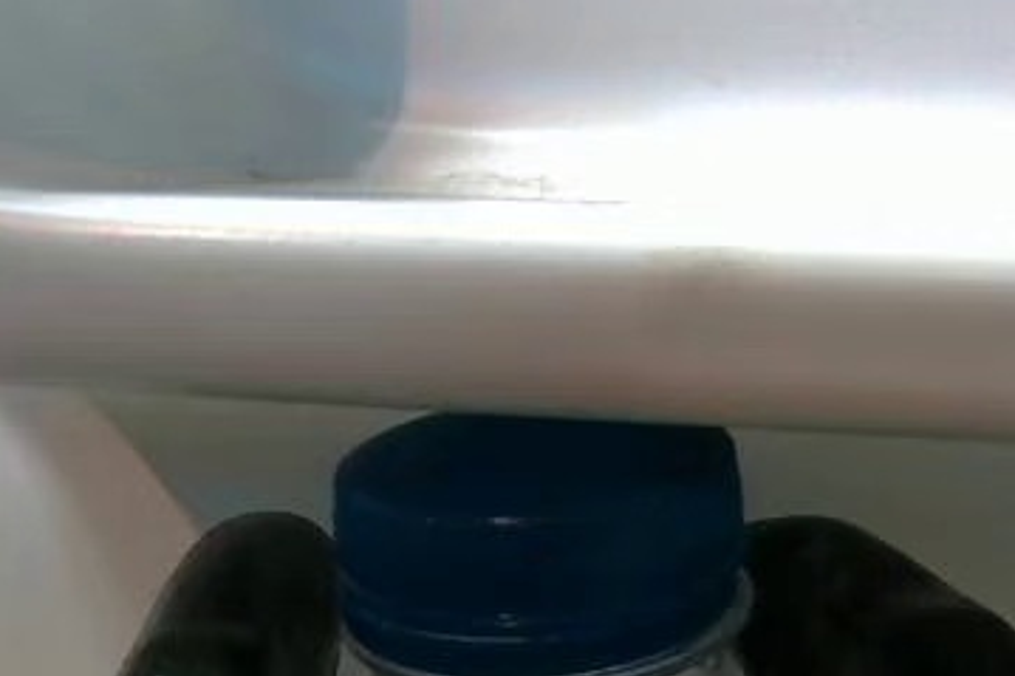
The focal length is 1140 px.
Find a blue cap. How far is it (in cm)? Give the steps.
Position in the image: (510, 547)
Edges: (337, 548), (742, 548)
Apparent size = 742 - 337 = 405 px
Real size ≈ 2.8 cm
Depth = focal length · real size / apparent size = 1140 · 2.8 / 405 = 7.9 cm
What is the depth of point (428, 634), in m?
0.077
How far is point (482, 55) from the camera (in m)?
0.103
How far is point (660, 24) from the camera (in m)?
0.102
